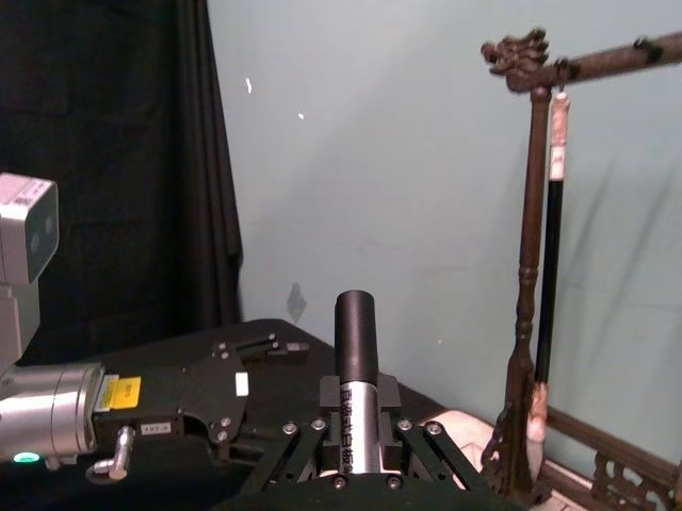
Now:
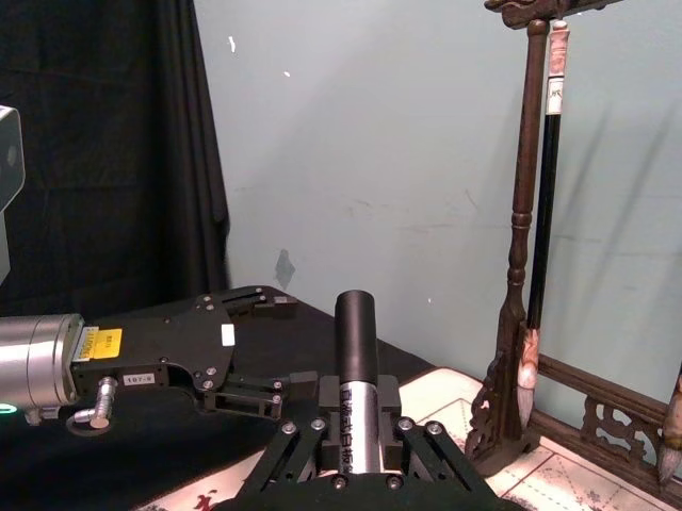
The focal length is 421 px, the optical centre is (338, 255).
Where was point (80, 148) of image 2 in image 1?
[101, 184]
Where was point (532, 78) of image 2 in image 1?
[536, 141]
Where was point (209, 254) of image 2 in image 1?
[222, 287]
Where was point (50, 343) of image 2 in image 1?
[74, 394]
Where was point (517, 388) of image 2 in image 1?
[526, 440]
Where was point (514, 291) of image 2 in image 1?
[521, 343]
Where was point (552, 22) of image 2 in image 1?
[553, 92]
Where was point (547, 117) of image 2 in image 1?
[550, 182]
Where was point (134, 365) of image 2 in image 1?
[152, 415]
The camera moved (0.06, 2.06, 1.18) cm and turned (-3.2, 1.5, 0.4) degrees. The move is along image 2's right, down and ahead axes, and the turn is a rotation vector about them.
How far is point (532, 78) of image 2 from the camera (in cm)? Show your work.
Match in image 1: (536, 141)
Lens distortion: small
With the camera's turn undone = (536, 141) rotated by (3.2, -1.5, -0.4) degrees = (525, 116)
Parallax in y = 116 − 78 = 38 px
Pixels from centre = 116 − 255 = -139 px
Depth = (focal length × move down − pixels from centre × move ahead) / parallax = (421 × 2.06 − (-139) × 1.18) / 38 = (867.26 − (-164.02)) / 38 = 1031.28 / 38 = 27.1 cm
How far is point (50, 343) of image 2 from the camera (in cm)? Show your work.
Match in image 1: (74, 394)
Lens distortion: small
With the camera's turn undone = (74, 394) rotated by (3.2, -1.5, -0.4) degrees = (64, 372)
Parallax in y = 372 − 343 = 29 px
Pixels from centre = 372 − 255 = 117 px
Depth = (focal length × move down − pixels from centre × move ahead) / parallax = (421 × 2.06 − 117 × 1.18) / 29 = (867.26 − 138.06) / 29 = 729.2 / 29 = 25.1 cm
